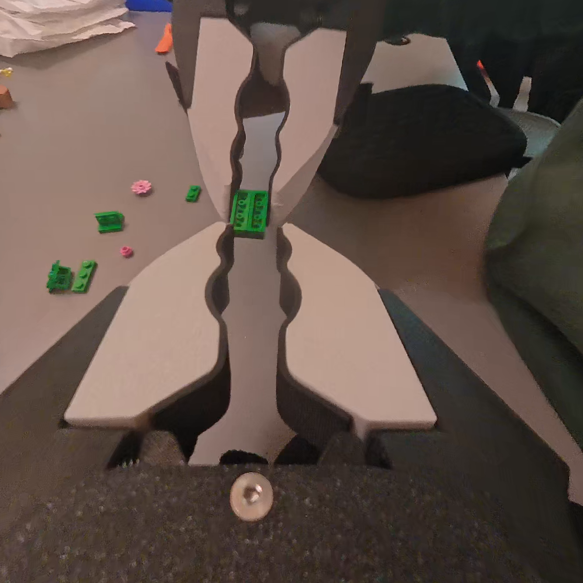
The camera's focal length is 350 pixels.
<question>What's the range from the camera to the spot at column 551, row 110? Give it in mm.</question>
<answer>885 millimeters.</answer>
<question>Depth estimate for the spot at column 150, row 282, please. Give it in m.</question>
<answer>0.092 meters.</answer>
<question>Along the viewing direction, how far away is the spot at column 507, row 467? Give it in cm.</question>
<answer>6.4 centimeters.</answer>
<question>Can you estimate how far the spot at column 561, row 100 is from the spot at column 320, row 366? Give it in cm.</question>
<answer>111.6 centimeters.</answer>
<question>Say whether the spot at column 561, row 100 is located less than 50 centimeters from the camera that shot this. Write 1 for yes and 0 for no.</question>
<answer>0</answer>
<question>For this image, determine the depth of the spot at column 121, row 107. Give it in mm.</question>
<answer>332 millimeters.</answer>
